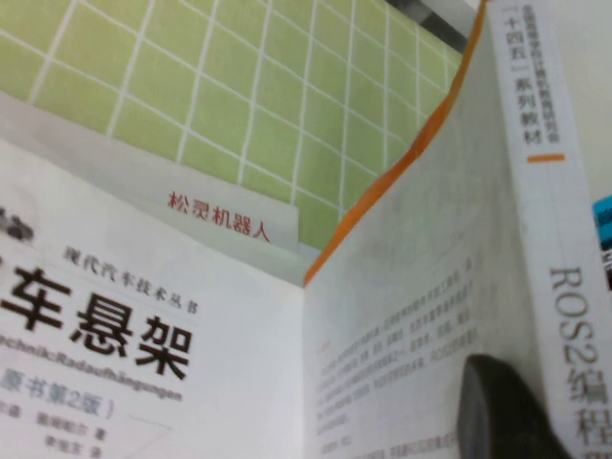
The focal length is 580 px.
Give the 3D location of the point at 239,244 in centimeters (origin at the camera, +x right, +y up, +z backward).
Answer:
(-2.8, -0.4, -27.2)

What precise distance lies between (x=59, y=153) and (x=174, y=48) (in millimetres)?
88

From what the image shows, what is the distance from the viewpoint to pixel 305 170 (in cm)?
31.8

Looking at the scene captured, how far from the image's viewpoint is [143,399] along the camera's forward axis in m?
0.213

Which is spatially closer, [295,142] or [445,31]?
[295,142]

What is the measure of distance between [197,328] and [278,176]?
102 millimetres

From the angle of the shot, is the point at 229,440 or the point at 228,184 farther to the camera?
the point at 228,184

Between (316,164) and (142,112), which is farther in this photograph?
(316,164)

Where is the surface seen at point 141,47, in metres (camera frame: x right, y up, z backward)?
(-0.076, 0.091, -0.279)

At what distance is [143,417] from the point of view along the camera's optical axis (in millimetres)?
210

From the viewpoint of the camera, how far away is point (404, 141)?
375 mm

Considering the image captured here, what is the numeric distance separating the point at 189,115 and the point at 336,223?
0.097 m

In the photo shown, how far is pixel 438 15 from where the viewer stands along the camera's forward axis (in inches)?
19.18

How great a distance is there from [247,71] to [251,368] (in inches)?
6.38

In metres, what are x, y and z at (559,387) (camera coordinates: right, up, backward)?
(0.041, -0.024, -0.091)

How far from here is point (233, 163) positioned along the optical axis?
0.291 metres

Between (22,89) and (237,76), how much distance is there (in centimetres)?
11.1

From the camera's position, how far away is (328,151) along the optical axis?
0.332 m

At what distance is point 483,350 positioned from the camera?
121 mm

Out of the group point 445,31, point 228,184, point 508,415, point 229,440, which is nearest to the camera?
point 508,415

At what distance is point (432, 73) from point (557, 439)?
1.217 feet

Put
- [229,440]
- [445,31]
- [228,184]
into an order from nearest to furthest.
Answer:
[229,440] → [228,184] → [445,31]

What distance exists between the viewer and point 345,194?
1.080 ft
